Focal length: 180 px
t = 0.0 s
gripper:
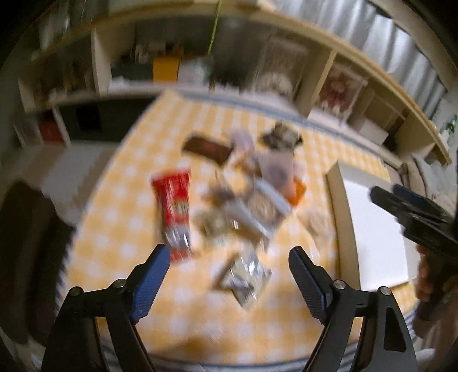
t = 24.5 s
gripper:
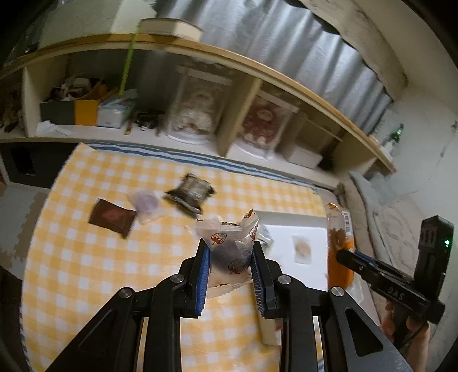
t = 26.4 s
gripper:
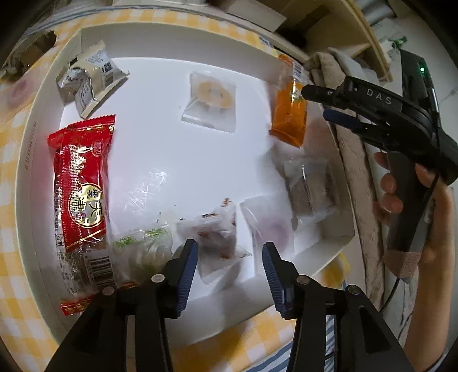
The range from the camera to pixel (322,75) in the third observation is 35.1 cm.
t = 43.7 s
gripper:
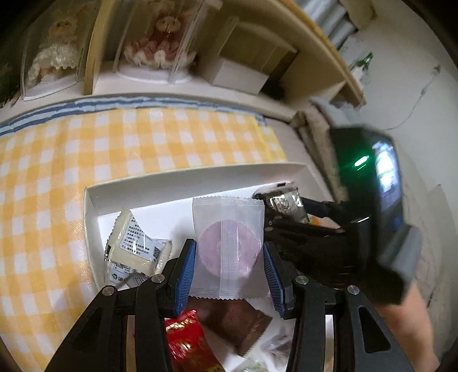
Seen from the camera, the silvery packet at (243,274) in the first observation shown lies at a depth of 22.9 cm.
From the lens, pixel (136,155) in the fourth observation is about 17.3 cm away.
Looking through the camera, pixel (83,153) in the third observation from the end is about 29.7 cm away.
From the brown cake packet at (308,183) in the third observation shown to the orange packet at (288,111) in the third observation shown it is 8.4 cm.
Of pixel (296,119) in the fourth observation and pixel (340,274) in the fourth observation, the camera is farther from pixel (296,119) in the fourth observation.
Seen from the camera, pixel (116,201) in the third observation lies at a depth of 10.8 cm.
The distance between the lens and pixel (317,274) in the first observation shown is 7.7 cm.
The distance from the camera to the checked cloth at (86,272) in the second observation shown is 20.1 cm.
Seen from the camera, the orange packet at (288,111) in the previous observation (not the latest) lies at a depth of 18.2 cm.
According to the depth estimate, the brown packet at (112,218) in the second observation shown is 26.7 cm from the camera.
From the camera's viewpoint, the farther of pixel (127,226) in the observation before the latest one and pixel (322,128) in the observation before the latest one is pixel (322,128) in the observation before the latest one.
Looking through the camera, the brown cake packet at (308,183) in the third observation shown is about 17.6 cm away.
